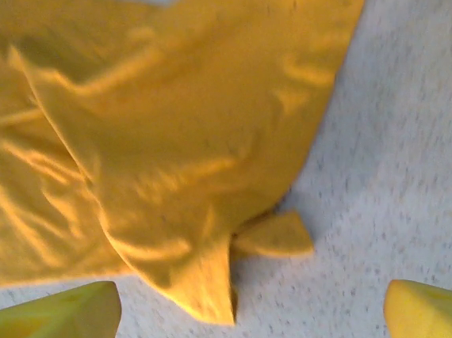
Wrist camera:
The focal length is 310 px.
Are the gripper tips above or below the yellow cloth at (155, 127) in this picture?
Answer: The gripper tips appear below the yellow cloth at (155, 127) in the picture.
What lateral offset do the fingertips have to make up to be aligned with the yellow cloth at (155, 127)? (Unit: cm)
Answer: I'd say 7.8 cm to the left.
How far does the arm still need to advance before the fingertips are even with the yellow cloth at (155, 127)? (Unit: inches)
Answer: 7.1 in more.
